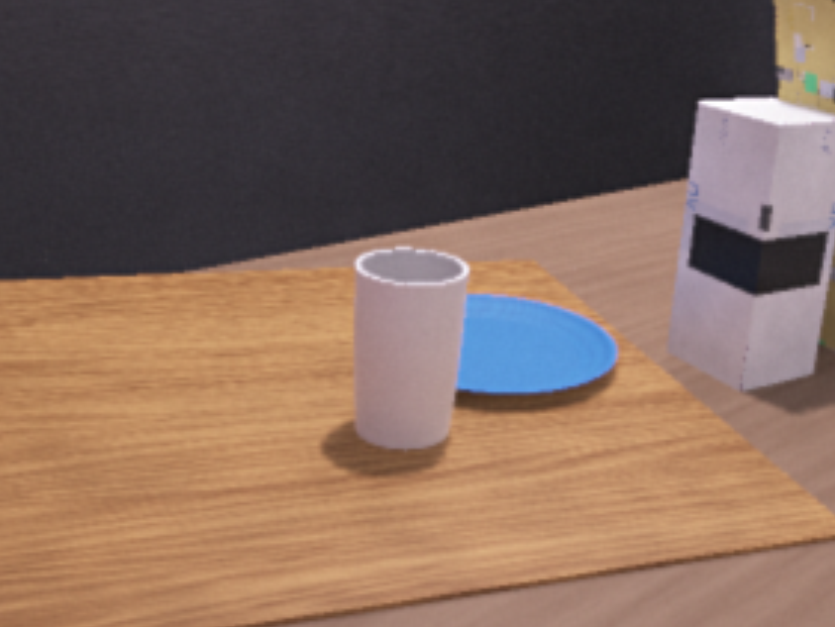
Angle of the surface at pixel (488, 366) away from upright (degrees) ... 90
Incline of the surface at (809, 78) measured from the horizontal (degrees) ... 75
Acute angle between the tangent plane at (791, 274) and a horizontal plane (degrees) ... 90
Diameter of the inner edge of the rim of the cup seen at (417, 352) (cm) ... 4.4
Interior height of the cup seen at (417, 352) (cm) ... 6.8
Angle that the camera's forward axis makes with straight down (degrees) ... 69
